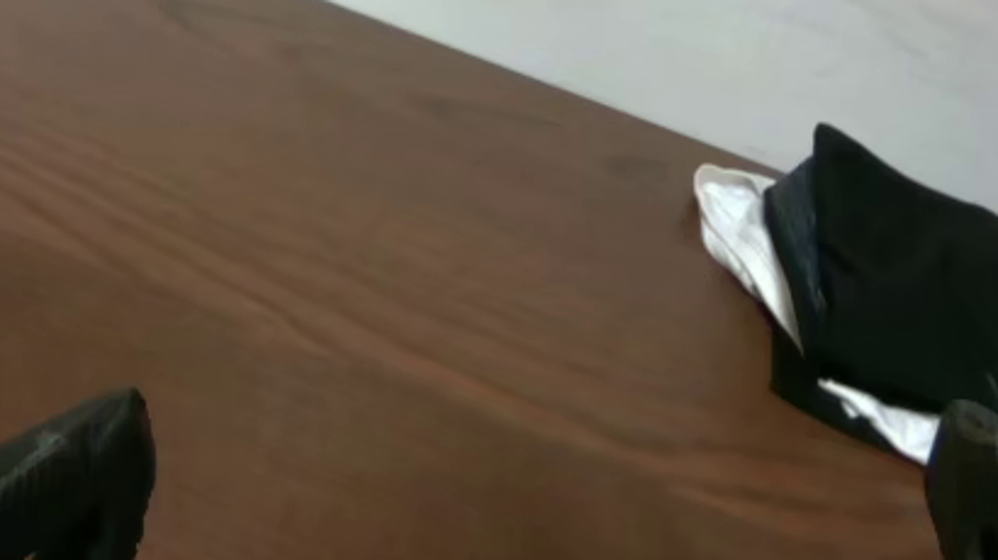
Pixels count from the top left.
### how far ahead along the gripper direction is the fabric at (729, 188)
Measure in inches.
15.3 in

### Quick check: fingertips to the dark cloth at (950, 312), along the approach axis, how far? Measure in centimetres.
25.6 cm

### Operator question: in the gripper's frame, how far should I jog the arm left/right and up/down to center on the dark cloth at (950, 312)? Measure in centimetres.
20.2 cm to the right, 15.4 cm down

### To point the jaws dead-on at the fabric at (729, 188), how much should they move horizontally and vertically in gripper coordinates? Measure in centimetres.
11.9 cm to the right, 15.0 cm down

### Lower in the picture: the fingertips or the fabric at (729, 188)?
the fingertips

